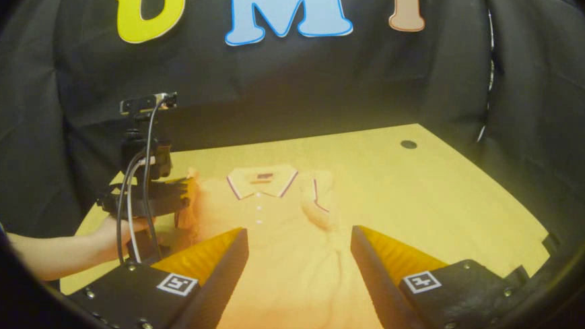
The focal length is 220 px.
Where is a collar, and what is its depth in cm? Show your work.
Location: (281, 174)
Edges: (229, 185), (294, 179)
Apparent span = sqrt((294 - 229)^2 + (185 - 179)^2) = 65 px
Physical span: about 15.6 cm
Distance = focal length * physical span / apparent span = 220 * 15.6 / 65 = 52.8 cm
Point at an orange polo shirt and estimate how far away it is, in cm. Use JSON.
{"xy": [302, 273], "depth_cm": 28.2}
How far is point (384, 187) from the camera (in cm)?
46.1
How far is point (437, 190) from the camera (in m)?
0.42
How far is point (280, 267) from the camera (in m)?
0.29
